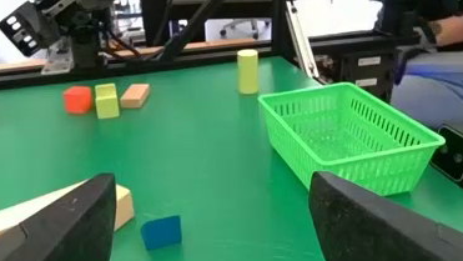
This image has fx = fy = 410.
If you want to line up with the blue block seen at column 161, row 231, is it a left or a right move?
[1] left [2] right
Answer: 1
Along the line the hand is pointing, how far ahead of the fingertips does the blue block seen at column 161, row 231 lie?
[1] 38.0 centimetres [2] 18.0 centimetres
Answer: 2
